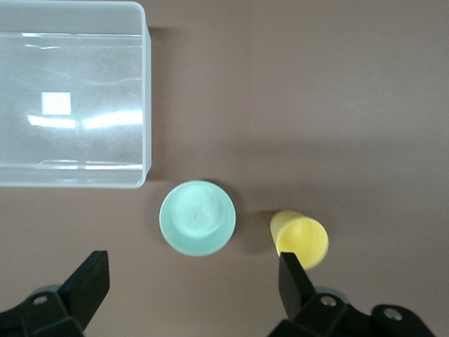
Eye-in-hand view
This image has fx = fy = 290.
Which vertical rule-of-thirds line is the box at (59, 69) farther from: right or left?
Right.
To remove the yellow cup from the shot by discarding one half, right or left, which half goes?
Right.
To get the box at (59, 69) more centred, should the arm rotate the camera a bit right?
No.
